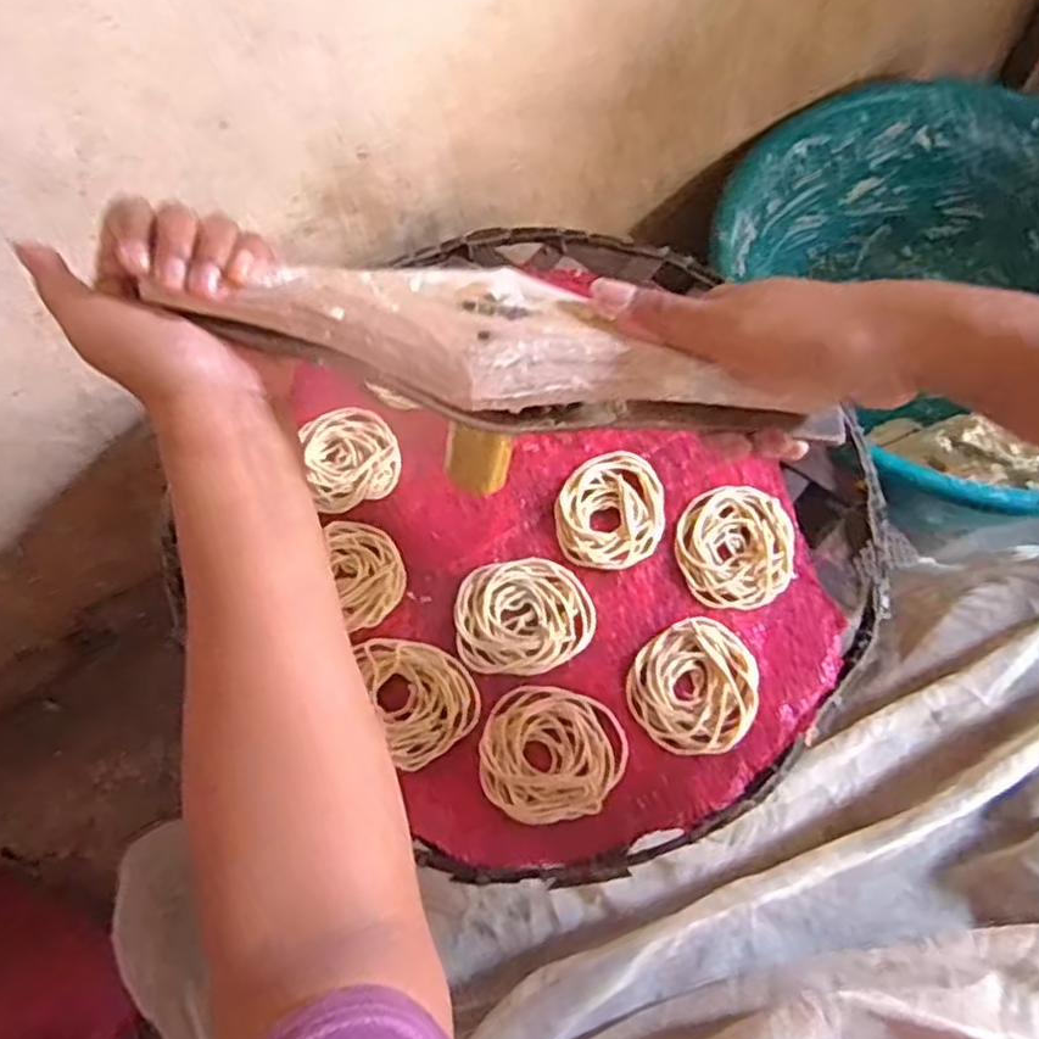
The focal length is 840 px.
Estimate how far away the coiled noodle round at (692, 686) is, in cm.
45.0
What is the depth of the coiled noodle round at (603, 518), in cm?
49.5
